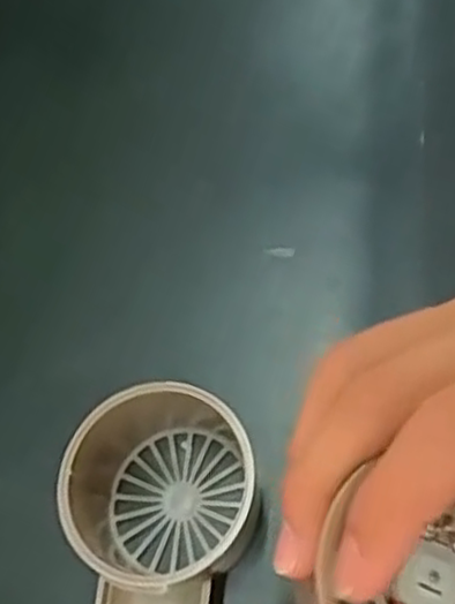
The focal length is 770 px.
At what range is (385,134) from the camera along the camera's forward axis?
0.339m

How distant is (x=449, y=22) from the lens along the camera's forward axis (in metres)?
0.348

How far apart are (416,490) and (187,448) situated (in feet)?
0.495

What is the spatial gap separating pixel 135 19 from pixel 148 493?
230 mm

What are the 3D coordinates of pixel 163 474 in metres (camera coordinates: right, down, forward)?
(-0.022, 0.061, 0.289)

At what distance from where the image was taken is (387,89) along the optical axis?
1.126 feet

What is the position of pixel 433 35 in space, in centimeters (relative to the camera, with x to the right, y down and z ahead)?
(9.6, -12.5, 34.3)

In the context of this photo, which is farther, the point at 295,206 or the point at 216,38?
the point at 216,38

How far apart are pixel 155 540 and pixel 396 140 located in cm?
19.3

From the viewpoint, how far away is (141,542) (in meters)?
0.282

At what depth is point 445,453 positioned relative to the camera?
150 mm

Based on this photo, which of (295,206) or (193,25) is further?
(193,25)

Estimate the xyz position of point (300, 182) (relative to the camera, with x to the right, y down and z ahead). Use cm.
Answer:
(3.2, -5.3, 33.5)

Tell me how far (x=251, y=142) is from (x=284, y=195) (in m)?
0.033

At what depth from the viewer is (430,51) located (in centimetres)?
34.1

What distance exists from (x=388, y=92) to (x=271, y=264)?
0.101 m

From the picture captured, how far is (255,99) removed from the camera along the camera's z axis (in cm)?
35.5

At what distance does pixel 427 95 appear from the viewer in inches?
13.20

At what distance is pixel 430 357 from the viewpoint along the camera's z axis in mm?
180
